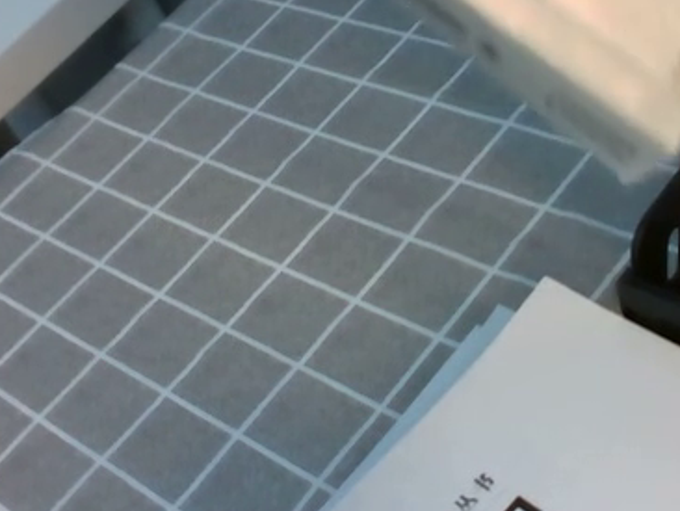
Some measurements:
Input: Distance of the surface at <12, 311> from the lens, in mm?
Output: I'd say 583mm.
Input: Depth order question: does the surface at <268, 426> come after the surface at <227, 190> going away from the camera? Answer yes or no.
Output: no
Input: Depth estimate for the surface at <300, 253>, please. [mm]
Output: Roughly 535mm from the viewpoint.
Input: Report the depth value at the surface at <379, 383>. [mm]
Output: Roughly 464mm.
